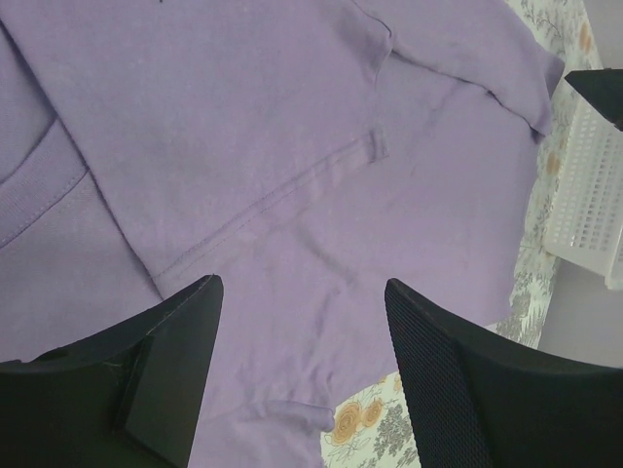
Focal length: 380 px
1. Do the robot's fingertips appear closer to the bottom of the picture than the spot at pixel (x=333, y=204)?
Yes
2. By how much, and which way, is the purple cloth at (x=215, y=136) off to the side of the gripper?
Left: 1.8 inches
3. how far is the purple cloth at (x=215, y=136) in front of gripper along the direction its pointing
3.4 inches
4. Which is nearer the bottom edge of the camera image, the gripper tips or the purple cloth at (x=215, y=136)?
The gripper tips
